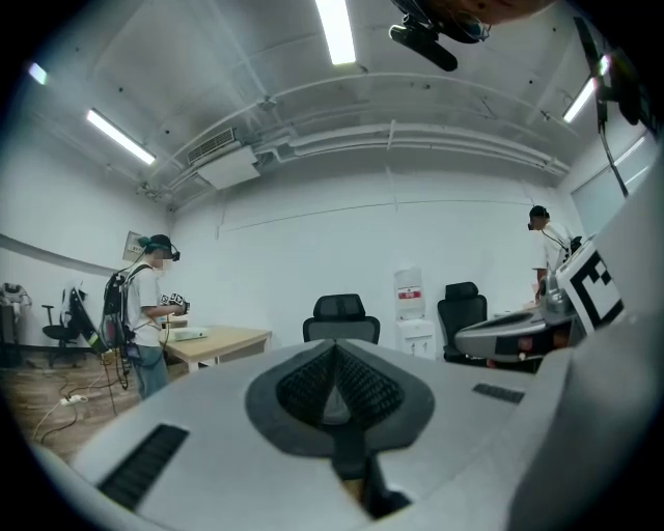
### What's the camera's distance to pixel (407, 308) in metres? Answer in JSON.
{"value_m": 1.25}

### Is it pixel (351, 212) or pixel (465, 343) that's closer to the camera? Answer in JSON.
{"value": "pixel (465, 343)"}

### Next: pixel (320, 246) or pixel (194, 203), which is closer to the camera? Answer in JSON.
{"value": "pixel (320, 246)"}

